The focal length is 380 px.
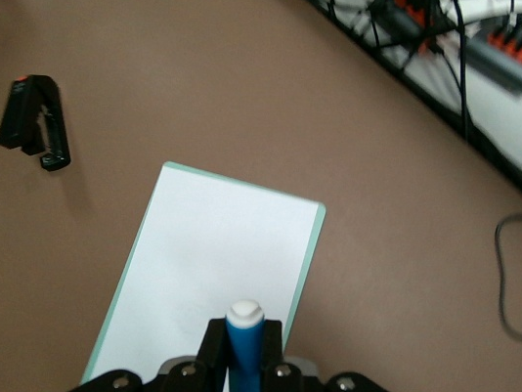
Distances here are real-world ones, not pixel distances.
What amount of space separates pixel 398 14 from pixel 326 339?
40.8 cm

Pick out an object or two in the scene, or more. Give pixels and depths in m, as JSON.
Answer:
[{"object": "blue marker", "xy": [243, 372], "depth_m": 0.148}]

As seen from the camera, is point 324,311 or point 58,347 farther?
point 58,347

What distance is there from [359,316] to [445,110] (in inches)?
10.80

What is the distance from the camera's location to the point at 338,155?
46.9 cm

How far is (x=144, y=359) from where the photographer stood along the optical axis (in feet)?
1.468

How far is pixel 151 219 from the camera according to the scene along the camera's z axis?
1.608 ft

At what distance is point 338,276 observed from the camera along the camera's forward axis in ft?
1.423

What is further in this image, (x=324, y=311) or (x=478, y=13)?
(x=478, y=13)

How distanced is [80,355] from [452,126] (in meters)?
0.539

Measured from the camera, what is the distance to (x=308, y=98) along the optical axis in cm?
49.5

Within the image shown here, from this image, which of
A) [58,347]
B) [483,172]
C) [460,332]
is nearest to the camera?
[460,332]

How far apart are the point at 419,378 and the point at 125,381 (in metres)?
0.380

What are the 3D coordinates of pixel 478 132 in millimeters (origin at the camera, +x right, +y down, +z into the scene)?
(262, -77, 447)

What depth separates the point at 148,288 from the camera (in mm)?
468

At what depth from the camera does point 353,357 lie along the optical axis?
0.410 meters

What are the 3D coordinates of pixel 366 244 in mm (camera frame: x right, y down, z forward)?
(123, 57, 437)

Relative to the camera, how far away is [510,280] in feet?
1.317
